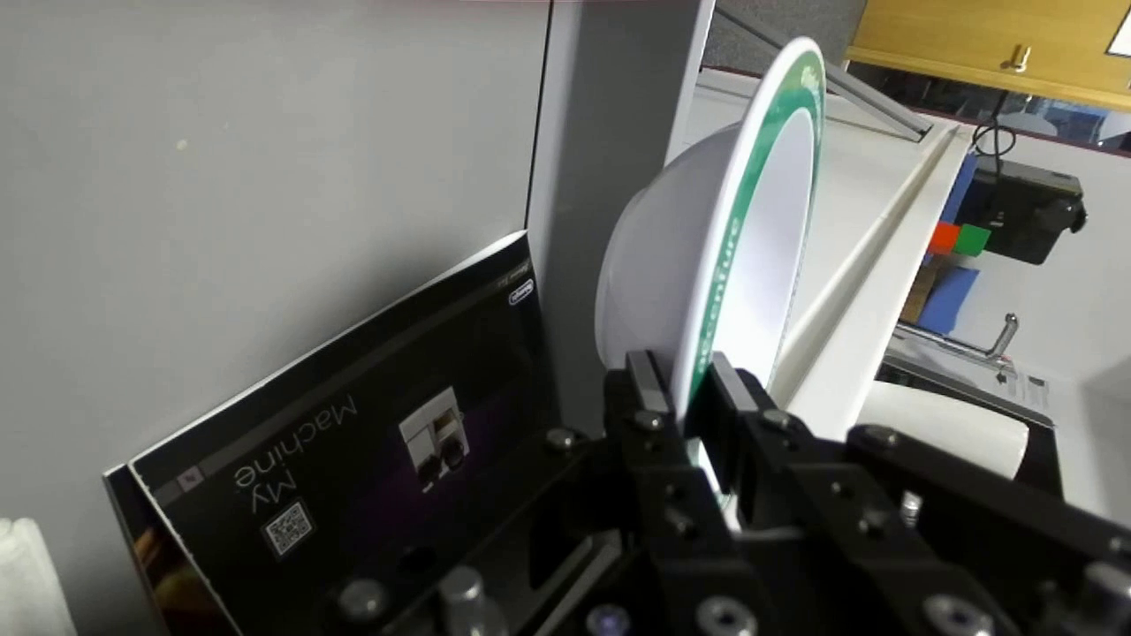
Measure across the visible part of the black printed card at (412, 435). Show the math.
Actual span ≈ 20.3 cm
Endpoints: (192, 565), (546, 357)
Apparent span = sqrt((546 - 192)^2 + (565 - 357)^2) = 411 px
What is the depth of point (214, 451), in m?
0.218
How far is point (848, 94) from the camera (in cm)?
129.0
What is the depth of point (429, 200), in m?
0.271
